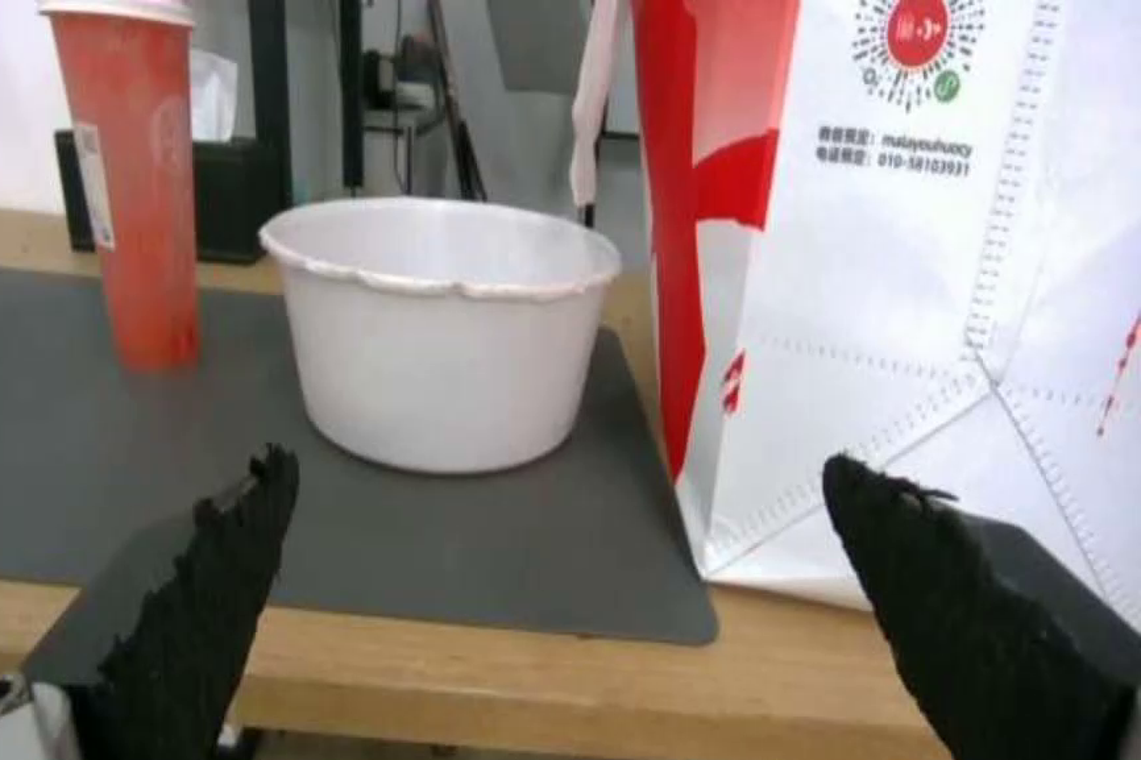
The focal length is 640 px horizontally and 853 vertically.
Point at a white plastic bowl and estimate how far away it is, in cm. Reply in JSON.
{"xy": [443, 328], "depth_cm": 34.7}
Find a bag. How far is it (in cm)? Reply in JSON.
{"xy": [929, 293], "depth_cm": 28.2}
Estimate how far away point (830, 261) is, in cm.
28.2
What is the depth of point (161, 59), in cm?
42.8
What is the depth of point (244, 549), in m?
0.104
